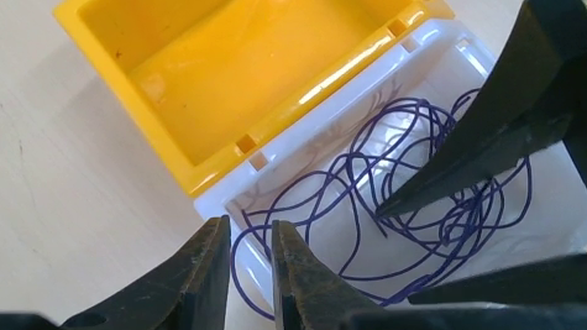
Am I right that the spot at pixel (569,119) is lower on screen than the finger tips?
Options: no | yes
no
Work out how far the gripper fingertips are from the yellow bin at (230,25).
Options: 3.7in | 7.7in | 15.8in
7.7in
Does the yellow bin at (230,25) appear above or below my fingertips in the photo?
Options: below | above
above
